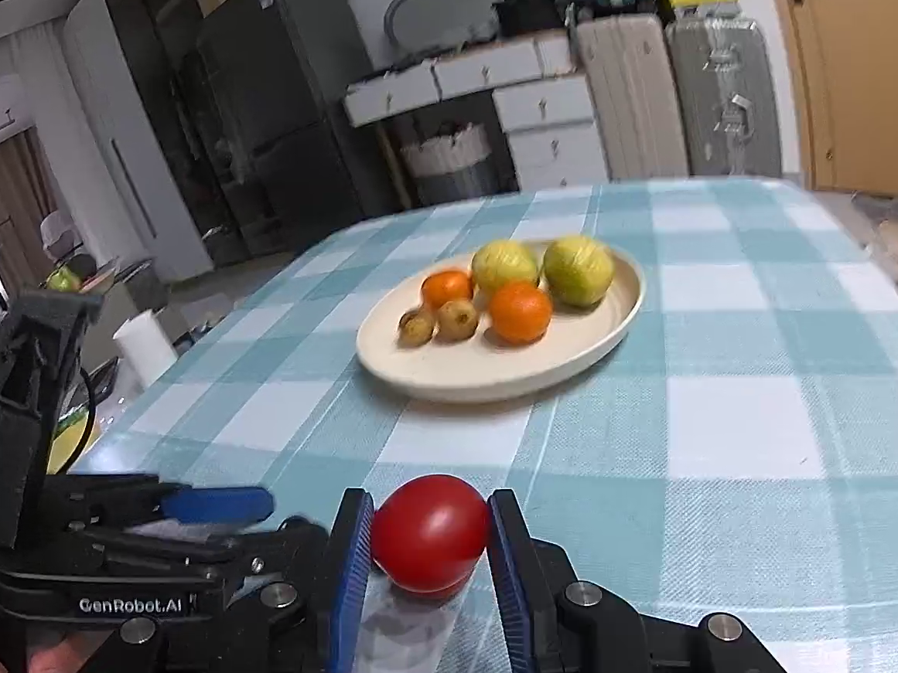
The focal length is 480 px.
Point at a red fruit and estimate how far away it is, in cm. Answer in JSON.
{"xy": [431, 537], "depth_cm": 10.6}
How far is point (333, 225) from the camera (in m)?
2.150
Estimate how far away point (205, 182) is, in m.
2.461
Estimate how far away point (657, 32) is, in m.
1.087
